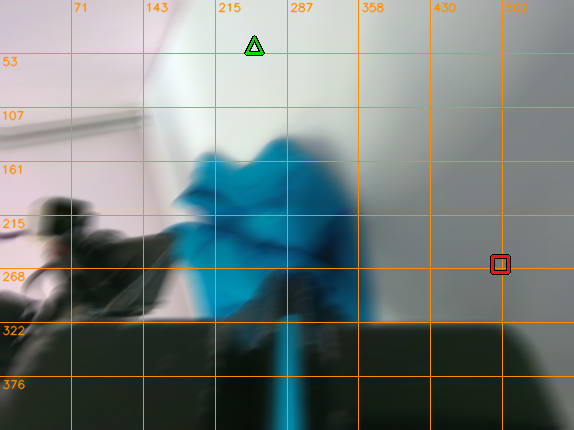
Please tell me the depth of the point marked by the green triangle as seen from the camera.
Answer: About 0.206 m from the camera.
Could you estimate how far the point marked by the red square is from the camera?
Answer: Somewhere near 0.109 m.
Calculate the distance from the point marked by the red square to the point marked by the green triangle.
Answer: They're about 0.176 m apart.
